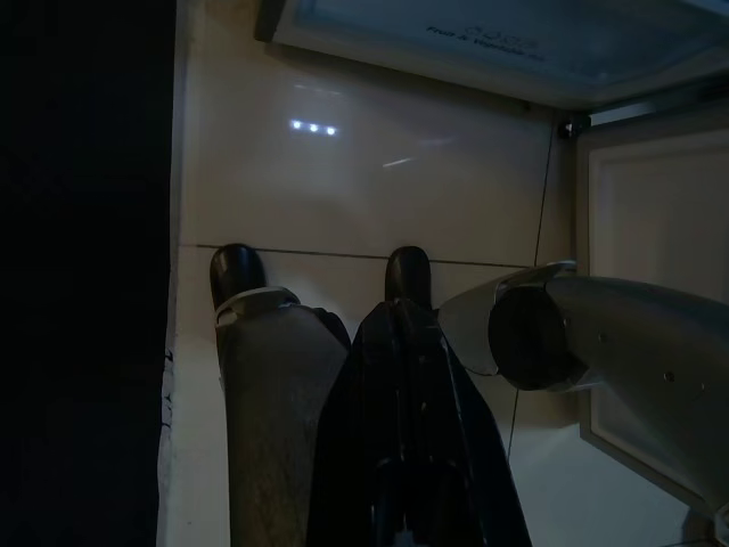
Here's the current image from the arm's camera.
- the depth at the surface at (387, 369)? I need it in inches.
- It's 3.1 inches away.
- How far away from the viewer does the surface at (168, 164) sit? I need it in inches.
- 22.2 inches from the camera.
- What's the z-distance of the surface at (139, 427) from the camera? I need it in inches.
- I'd estimate 23.0 inches.
